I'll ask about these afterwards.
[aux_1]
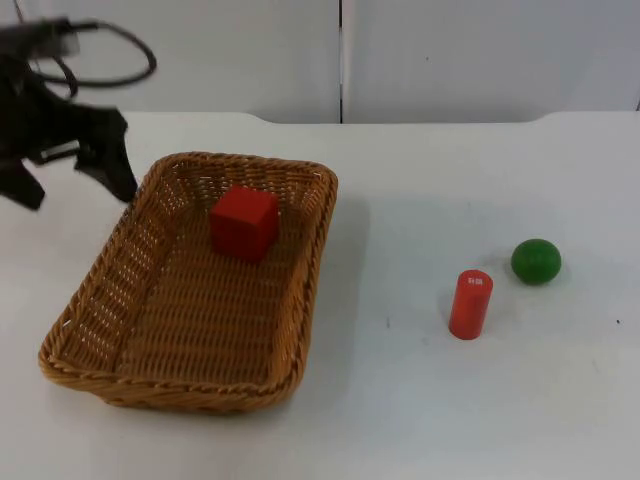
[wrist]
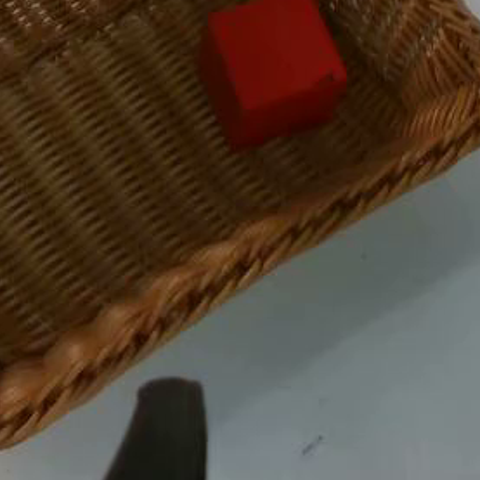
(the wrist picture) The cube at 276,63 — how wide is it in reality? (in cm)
The cube at 276,63: about 6.5 centimeters.
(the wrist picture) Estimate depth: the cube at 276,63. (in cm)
The camera is 46.8 centimeters from the cube at 276,63.
